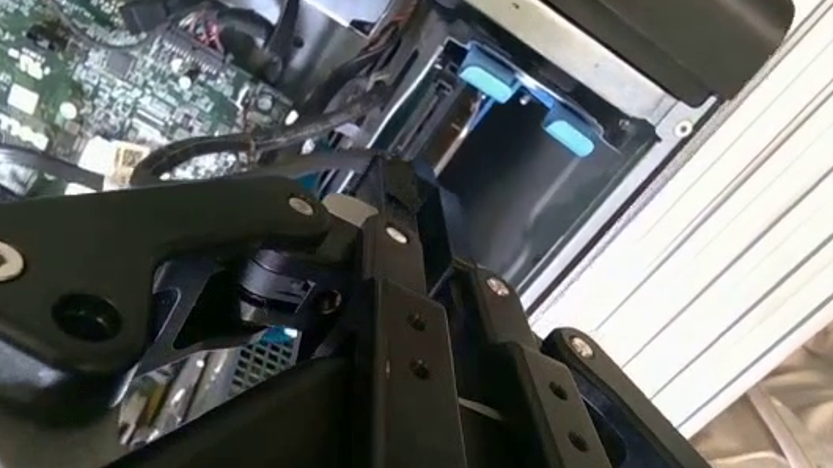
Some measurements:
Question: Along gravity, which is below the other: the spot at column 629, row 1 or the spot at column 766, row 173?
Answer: The spot at column 766, row 173.

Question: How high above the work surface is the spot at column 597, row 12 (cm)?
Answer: 16.3 centimeters.

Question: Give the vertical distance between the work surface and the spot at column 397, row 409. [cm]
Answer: 27.7 centimeters.

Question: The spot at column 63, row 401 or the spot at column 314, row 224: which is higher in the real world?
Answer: The spot at column 63, row 401.

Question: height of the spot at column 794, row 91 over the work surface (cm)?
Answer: 0.0 centimeters.

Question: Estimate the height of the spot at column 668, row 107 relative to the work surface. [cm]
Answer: 16.4 centimeters.

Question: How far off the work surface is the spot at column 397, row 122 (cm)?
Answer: 13.8 centimeters.

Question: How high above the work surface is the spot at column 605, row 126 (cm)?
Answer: 14.9 centimeters.

